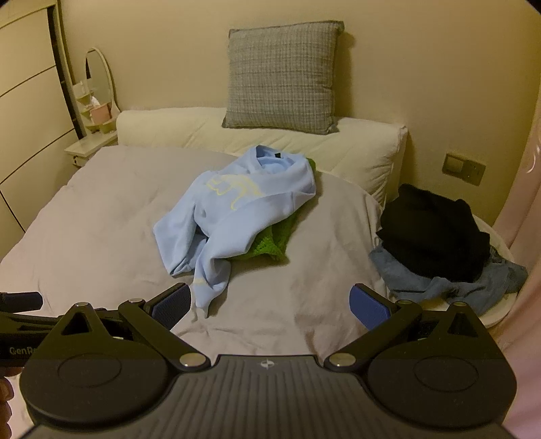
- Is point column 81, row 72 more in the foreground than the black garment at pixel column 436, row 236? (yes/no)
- No.
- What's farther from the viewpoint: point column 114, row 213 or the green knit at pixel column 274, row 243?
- Point column 114, row 213.
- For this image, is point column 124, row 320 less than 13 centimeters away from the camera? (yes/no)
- Yes.
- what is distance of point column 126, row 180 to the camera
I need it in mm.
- Approx. 817 millimeters.
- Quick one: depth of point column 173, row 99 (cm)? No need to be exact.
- Approx. 104 centimeters.
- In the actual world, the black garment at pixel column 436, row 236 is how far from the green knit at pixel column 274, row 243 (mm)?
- Approx. 375 millimeters.
